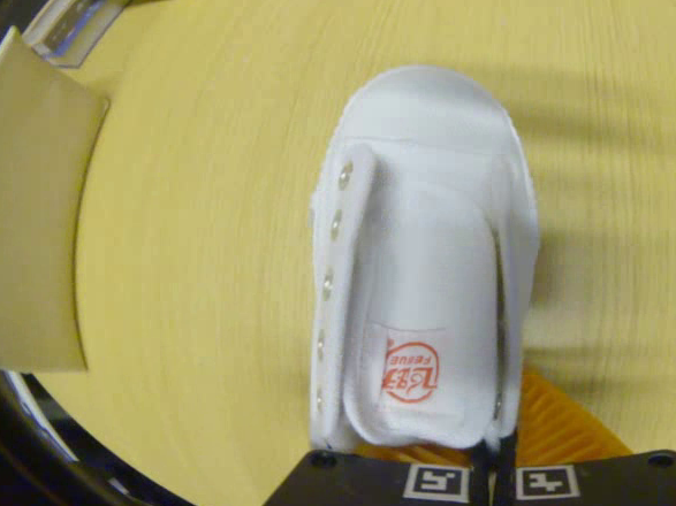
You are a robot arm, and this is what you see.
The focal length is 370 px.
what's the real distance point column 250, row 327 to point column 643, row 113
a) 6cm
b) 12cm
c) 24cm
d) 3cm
c
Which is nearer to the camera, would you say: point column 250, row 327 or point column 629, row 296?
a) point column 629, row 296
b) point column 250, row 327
a
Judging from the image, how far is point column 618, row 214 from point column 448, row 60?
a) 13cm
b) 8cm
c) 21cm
a
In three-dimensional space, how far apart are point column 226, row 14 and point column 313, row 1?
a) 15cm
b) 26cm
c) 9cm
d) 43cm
c
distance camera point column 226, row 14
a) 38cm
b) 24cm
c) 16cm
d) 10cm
b
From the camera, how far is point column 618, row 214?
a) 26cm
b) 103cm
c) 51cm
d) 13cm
d
